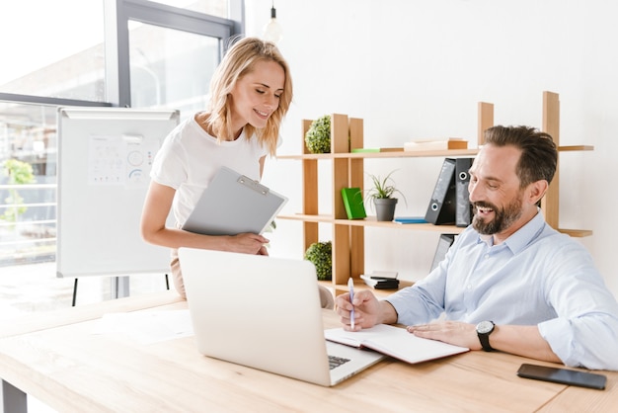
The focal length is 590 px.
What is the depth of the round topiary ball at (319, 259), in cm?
329.9
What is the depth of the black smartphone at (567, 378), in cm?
109.3
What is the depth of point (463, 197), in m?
2.689
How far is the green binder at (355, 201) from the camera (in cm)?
315.0
